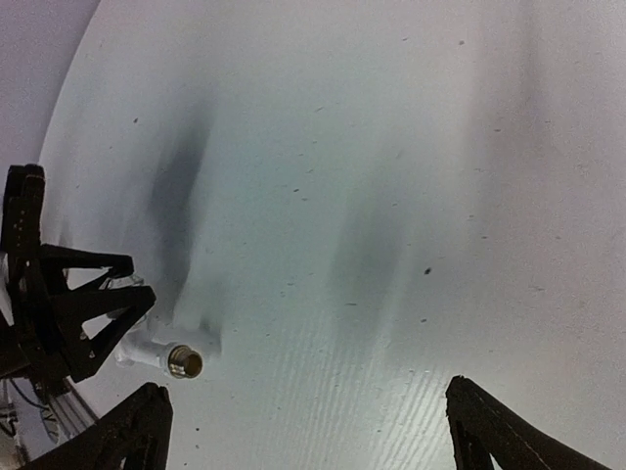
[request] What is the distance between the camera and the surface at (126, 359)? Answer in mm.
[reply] 244 mm
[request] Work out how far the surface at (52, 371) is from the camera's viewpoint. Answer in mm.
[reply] 160 mm
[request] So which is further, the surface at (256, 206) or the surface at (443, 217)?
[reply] the surface at (256, 206)
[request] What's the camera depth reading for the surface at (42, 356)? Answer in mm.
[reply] 154 mm
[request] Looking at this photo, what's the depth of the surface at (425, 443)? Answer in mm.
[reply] 163 mm
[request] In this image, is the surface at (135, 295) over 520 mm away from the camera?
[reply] no
